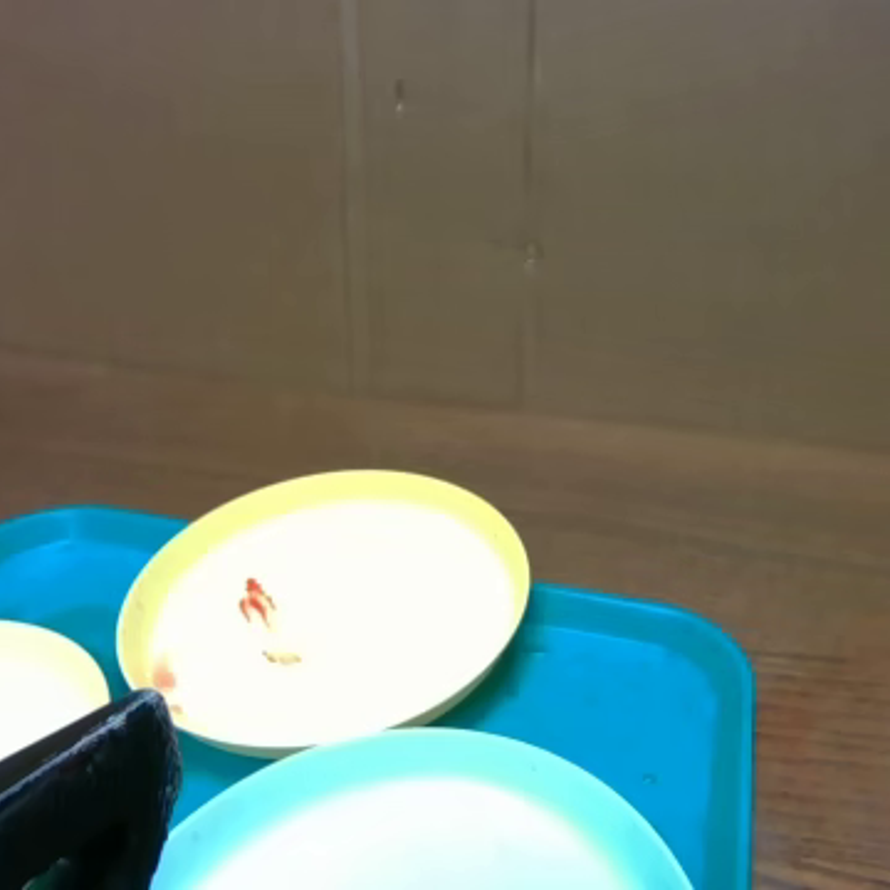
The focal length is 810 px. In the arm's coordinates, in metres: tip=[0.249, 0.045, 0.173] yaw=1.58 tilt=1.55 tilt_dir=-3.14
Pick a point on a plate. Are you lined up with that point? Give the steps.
Plate: at (406, 807)
Where the gripper would land, going straight down: below the image
Offset right in the image ≈ -0.049 m
Offset up in the image ≈ 0.132 m
Image right, in the arm's axes = (cos(yaw), sin(yaw)) = (cos(1.58), sin(1.58)) = (-0.009, 1.000)
Image up, in the arm's axes = (-sin(yaw), cos(yaw)) = (-1.000, -0.009)
Move = offset right × image right + offset up × image up = -0.049 × (-0.009, 1.000) + 0.132 × (-1.000, -0.009) = (-0.132, -0.050) m
Target = tip + move = (0.249, 0.045) + (-0.132, -0.050) = (0.117, -0.005) m
Distance to move = √((-0.132)² + (-0.050)²) = 0.141 m
Lined up (within 0.02 m)? 0.141 ≥ 0.02, so no
